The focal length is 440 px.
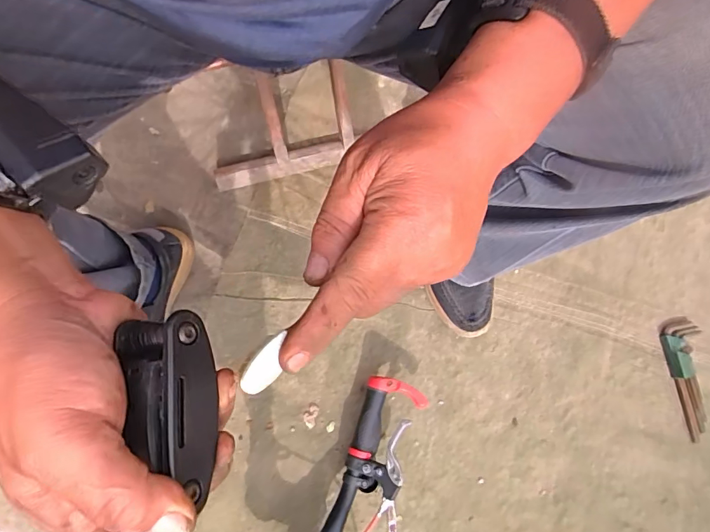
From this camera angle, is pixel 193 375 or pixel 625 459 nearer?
pixel 193 375

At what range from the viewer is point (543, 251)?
1.559ft

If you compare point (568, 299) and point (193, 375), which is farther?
point (568, 299)

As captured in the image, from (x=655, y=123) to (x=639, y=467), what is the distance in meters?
0.545

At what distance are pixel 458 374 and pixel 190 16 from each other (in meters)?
0.563

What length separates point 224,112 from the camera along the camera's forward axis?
75.6 centimetres

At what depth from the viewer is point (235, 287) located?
2.273 feet

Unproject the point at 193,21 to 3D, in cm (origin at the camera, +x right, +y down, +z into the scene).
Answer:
(-10.2, -15.4, 28.8)

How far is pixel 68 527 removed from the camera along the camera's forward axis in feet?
0.581

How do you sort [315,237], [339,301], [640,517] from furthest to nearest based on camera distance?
[640,517] > [315,237] > [339,301]

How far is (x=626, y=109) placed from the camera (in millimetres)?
284

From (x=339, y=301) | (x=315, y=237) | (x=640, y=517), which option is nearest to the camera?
(x=339, y=301)

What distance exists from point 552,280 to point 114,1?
0.650m

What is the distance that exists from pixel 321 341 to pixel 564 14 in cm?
19.6

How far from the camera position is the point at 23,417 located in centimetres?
15.5

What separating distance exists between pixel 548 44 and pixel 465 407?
544mm

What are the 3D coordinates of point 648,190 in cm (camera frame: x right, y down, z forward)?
(22.0, -5.6, 32.5)

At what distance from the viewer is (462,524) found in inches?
23.99

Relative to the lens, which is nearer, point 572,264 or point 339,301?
point 339,301

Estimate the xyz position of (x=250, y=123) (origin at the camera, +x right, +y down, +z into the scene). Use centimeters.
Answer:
(-17.5, -23.8, 75.6)

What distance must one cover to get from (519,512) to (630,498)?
15.7 cm

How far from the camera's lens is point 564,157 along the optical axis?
339mm

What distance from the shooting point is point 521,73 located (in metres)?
0.218
